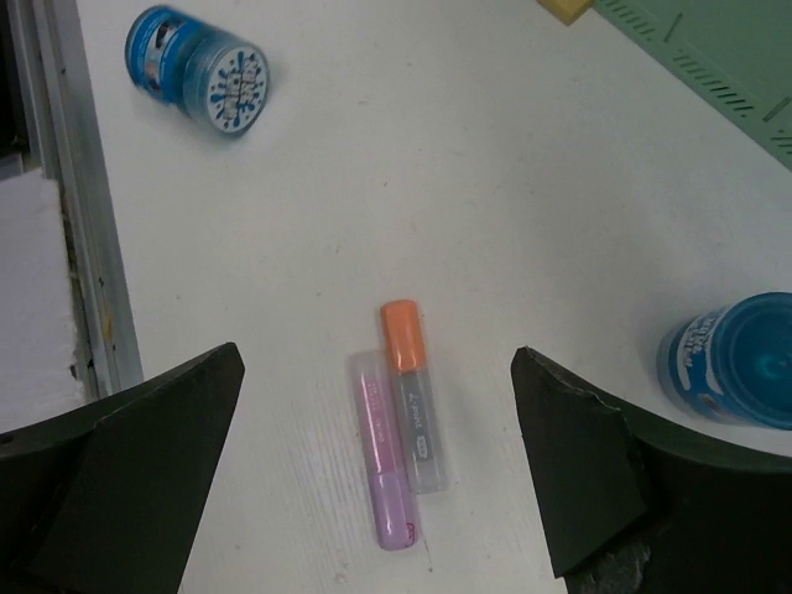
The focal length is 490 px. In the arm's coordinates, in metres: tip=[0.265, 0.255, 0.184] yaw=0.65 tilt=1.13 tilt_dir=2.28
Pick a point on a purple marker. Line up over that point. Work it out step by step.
Purple marker: pixel (386, 464)
Going straight down, the gripper lands at: (416, 391)
Offset right in the picture ≈ -0.018 m
Offset up in the picture ≈ -0.043 m
Picture right, in the arm's axes = (cos(yaw), sin(yaw)) = (cos(0.65), sin(0.65)) = (0.796, 0.605)
Picture up, in the arm's axes = (-sin(yaw), cos(yaw)) = (-0.605, 0.796)
Move = offset right × picture right + offset up × picture up = -0.018 × (0.796, 0.605) + (-0.043) × (-0.605, 0.796) = (0.012, -0.045) m
Goal = tip + move = (0.265, 0.255) + (0.012, -0.045) = (0.277, 0.210) m
Distance to move = √(0.012² + (-0.045)²) = 0.047 m
Lined up before the move (within 0.02 m)? 0.047 ≥ 0.02, so no
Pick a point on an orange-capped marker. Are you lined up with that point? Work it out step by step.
Orange-capped marker: pixel (415, 408)
Going straight down, the gripper lands at: (416, 391)
Offset right in the picture ≈ -0.001 m
Offset up in the picture ≈ -0.011 m
Picture right, in the arm's axes = (cos(yaw), sin(yaw)) = (cos(0.65), sin(0.65)) = (0.796, 0.605)
Picture up, in the arm's axes = (-sin(yaw), cos(yaw)) = (-0.605, 0.796)
Move = offset right × picture right + offset up × picture up = -0.001 × (0.796, 0.605) + (-0.011) × (-0.605, 0.796) = (0.006, -0.009) m
Goal = tip + move = (0.265, 0.255) + (0.006, -0.009) = (0.271, 0.246) m
Distance to move = √(0.006² + (-0.009)²) = 0.011 m
Lined up (within 0.02 m)? 0.011 < 0.02, so yes
